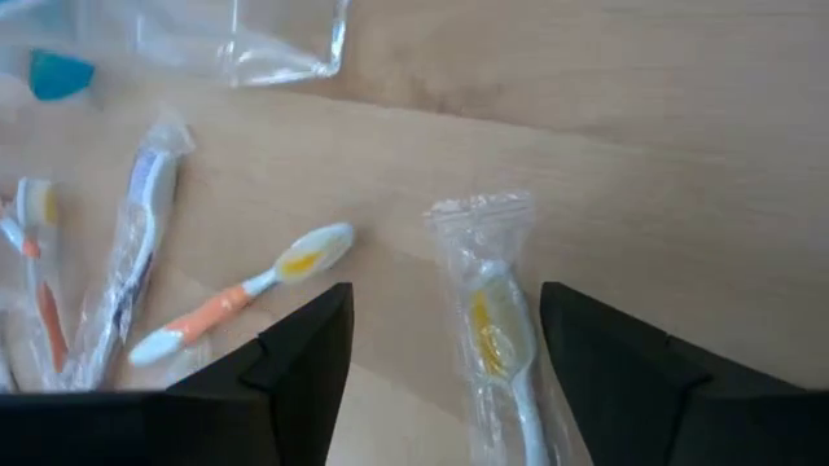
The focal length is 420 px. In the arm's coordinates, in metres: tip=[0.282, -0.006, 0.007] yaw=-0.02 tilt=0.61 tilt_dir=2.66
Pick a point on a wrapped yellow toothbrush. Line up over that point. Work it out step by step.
Wrapped yellow toothbrush: pixel (499, 339)
Spot straight below the gripper: (480, 288)
Error right in the picture ≈ 0.006 m
Error up in the picture ≈ -0.015 m
Picture right, in the arm's axes = (cos(yaw), sin(yaw)) = (cos(-0.02), sin(-0.02)) = (1.000, -0.020)
Picture up, in the arm's axes = (-sin(yaw), cos(yaw)) = (0.020, 1.000)
Move = error right · picture right + error up · picture up = 0.006 · (1.000, -0.020) + (-0.015) · (0.020, 1.000) = (0.006, -0.015) m
Target = tip + move = (0.282, -0.006) + (0.006, -0.015) = (0.288, -0.021) m
Length of the move = √(0.006² + (-0.015)²) = 0.016 m
Lined up to begin with (within 0.02 m)? 0.016 < 0.02, so yes
